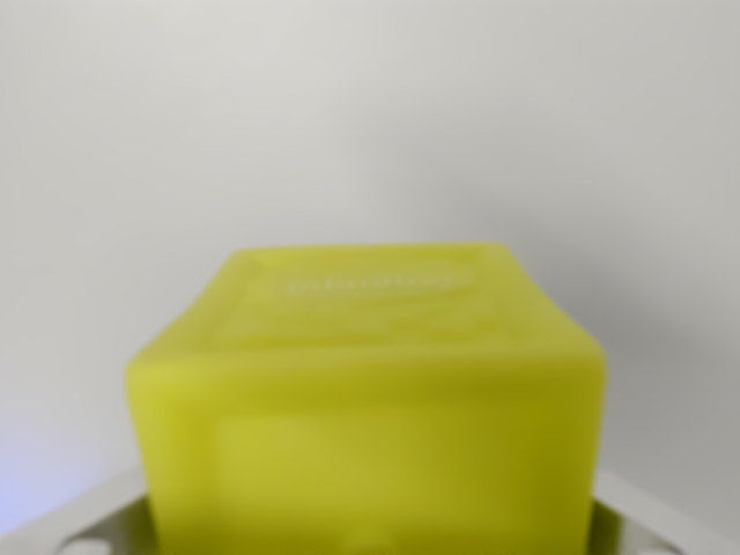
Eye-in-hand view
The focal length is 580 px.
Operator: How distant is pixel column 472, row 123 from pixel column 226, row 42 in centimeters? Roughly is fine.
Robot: 15 centimeters
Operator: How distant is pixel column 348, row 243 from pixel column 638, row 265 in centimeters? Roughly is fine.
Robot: 19 centimeters
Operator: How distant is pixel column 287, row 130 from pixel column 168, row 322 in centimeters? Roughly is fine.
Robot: 15 centimeters
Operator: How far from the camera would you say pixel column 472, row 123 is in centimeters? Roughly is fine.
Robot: 35 centimeters
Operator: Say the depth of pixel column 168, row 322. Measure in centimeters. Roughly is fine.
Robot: 38 centimeters
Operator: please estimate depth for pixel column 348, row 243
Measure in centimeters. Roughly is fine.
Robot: 37 centimeters
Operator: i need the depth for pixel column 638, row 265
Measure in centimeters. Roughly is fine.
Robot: 37 centimeters
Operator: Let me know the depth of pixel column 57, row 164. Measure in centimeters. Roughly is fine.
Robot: 36 centimeters
